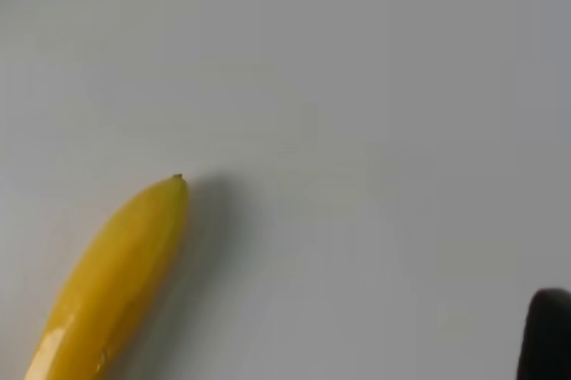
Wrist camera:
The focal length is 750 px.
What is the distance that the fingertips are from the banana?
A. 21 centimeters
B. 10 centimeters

A

